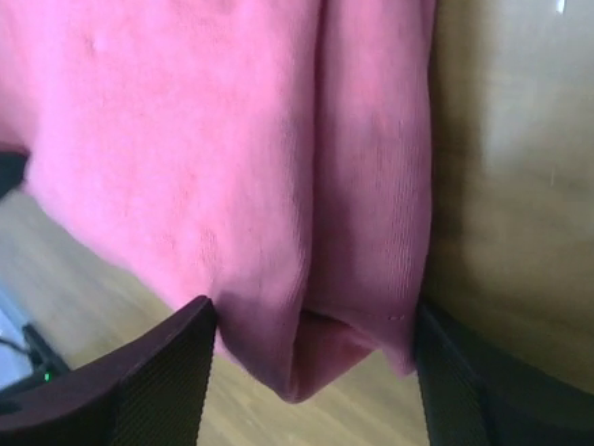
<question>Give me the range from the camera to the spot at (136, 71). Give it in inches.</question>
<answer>Approximately 7.0 inches.</answer>
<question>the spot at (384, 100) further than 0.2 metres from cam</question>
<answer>no</answer>
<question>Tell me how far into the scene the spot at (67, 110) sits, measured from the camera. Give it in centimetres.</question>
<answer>Close to 21.1 centimetres.</answer>
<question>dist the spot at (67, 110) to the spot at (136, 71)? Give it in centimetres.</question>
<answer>Around 4.8 centimetres.</answer>
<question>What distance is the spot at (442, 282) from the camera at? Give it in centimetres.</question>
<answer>The spot at (442, 282) sits about 13.8 centimetres away.</answer>
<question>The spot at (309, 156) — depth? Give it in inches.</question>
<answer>5.2 inches.</answer>
